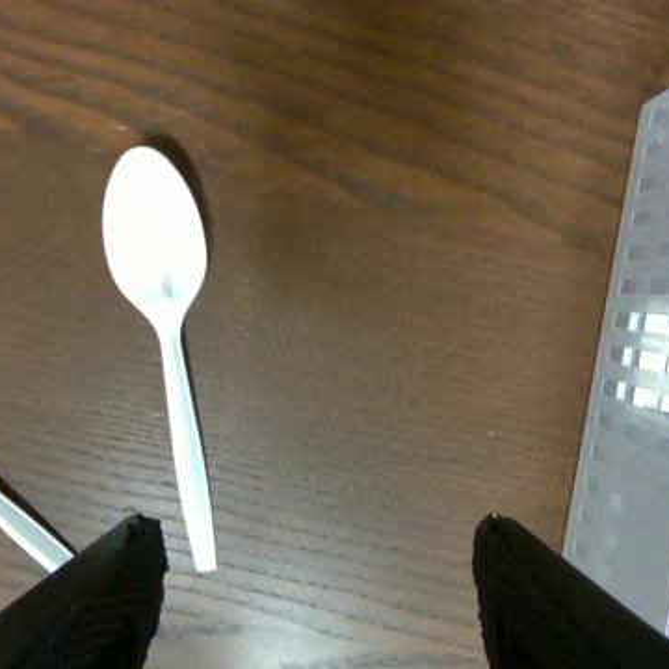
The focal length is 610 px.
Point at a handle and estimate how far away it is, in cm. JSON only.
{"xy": [183, 417], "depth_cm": 24.3}
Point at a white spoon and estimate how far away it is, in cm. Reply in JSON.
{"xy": [153, 233], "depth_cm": 23.0}
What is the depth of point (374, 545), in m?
0.25
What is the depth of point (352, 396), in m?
0.25
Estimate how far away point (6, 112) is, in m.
0.23
